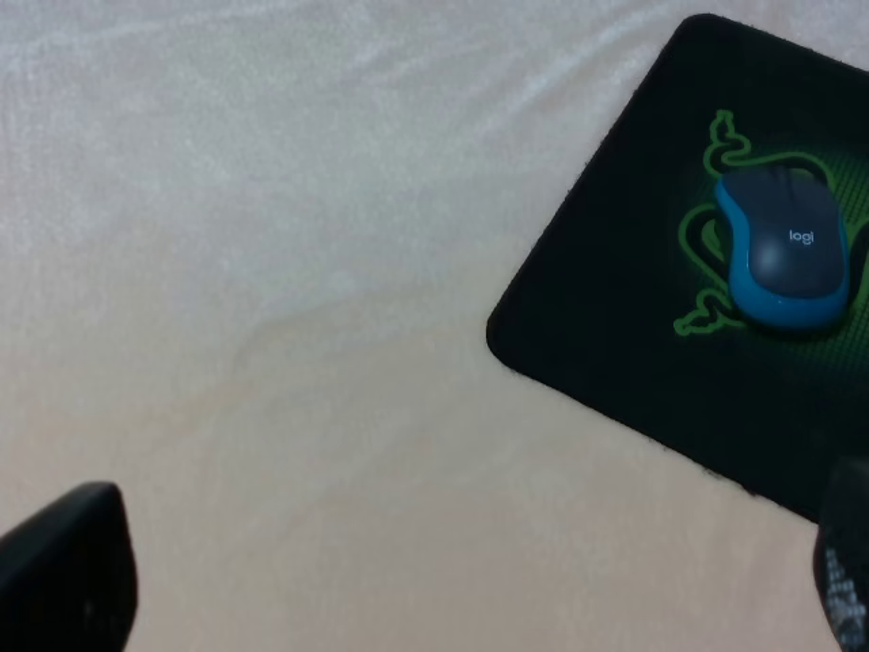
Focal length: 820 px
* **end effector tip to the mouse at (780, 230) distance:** 30.3 centimeters
